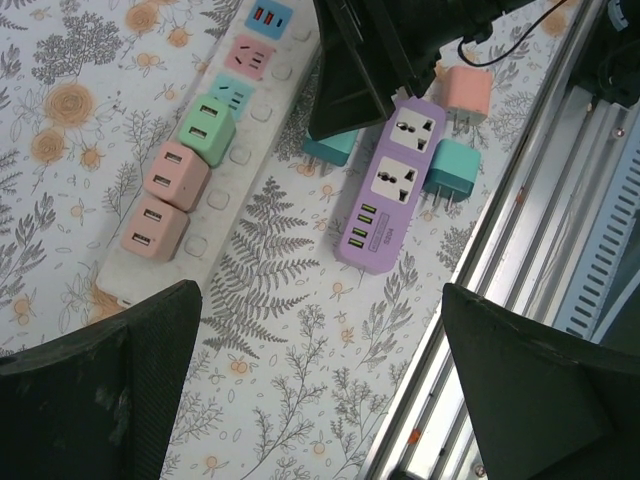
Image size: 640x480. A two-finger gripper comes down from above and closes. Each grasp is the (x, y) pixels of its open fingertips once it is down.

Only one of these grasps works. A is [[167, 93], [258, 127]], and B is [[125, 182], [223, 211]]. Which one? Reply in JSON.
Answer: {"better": "B", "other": "off_balance"}

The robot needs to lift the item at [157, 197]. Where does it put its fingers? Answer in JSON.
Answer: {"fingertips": [[133, 170], [227, 200]]}

